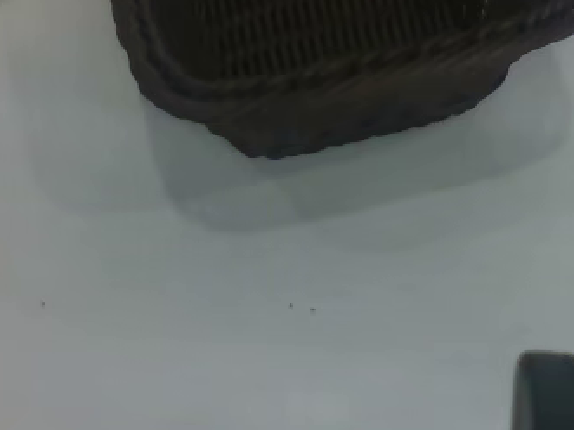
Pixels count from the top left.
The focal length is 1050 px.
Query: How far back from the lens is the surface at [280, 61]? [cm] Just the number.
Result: 51.5
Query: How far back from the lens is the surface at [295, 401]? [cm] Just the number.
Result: 44.7
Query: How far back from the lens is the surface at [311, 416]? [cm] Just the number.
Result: 44.3
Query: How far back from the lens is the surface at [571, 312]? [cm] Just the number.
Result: 46.3
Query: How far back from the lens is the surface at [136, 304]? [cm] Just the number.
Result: 46.9
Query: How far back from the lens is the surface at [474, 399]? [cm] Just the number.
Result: 44.6
